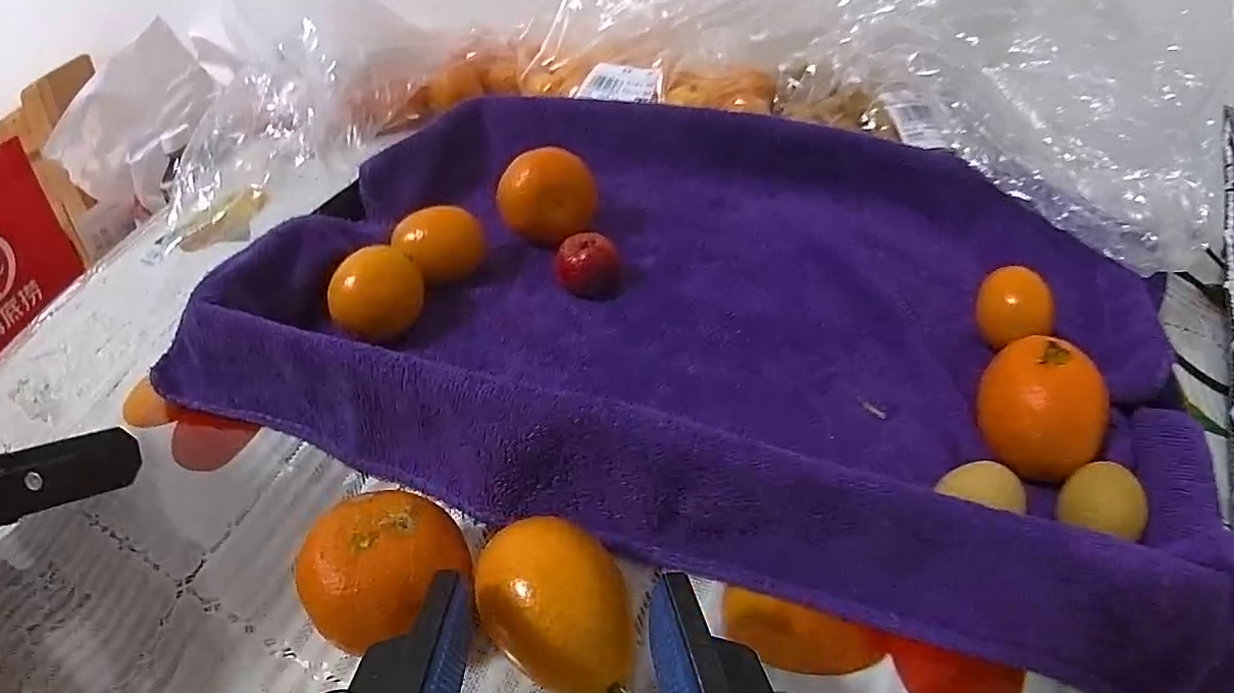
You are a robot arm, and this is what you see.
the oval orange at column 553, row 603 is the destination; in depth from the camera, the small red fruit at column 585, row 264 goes closer
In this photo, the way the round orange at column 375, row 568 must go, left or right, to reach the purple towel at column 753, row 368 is right.
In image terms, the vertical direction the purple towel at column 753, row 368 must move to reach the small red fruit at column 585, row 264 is up.
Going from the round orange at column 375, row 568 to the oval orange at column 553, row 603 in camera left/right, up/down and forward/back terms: 3.8 cm right, 0.2 cm down and 1.8 cm back.
